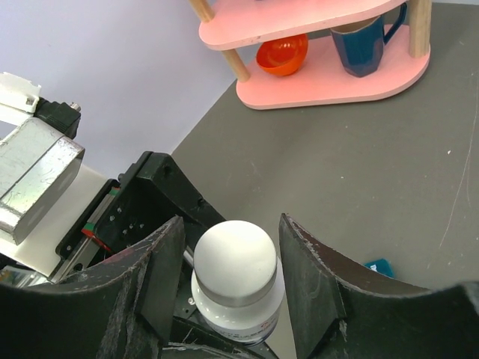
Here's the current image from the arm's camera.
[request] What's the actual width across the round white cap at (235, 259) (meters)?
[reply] 0.038 m
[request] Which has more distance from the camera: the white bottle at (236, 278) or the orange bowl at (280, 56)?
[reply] the orange bowl
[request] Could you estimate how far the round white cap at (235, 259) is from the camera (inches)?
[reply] 5.4 in
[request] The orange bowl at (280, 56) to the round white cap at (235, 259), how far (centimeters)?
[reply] 58.7 cm
